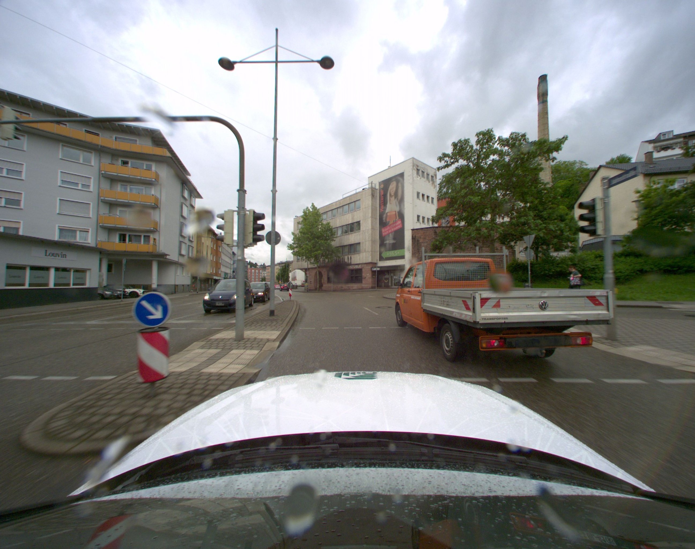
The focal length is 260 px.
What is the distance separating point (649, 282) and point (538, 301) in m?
20.8

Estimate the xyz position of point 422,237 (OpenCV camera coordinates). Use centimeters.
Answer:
(876, -437, 3245)

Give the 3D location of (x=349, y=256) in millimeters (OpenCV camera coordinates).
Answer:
(-439, -2547, 41410)

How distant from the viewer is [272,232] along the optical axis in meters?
10.3

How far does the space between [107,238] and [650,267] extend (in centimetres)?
4826

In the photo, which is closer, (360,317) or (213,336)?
(213,336)

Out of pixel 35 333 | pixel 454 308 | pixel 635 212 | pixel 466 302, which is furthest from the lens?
pixel 635 212

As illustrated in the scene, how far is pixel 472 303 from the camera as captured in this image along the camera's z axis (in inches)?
139

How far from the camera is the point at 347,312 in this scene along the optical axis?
11.7m

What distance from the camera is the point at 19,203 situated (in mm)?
27870

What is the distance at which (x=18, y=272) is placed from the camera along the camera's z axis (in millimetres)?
15543

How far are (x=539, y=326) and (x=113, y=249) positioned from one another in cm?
3707

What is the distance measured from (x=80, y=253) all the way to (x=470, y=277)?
26.7 metres

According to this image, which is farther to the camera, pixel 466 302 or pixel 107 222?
pixel 107 222

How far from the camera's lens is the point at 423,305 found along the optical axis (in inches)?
228

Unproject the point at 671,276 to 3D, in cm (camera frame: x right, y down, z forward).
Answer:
(2011, 20, 1638)

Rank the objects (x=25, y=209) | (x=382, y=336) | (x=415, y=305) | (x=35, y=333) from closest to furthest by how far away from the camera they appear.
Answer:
1. (x=415, y=305)
2. (x=382, y=336)
3. (x=35, y=333)
4. (x=25, y=209)

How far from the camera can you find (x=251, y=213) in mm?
6372

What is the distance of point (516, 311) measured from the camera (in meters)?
3.19

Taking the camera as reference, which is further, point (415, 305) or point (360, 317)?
point (360, 317)

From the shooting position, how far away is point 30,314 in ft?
46.1

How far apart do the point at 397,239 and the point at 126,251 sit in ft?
103

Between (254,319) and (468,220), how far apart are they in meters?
17.2
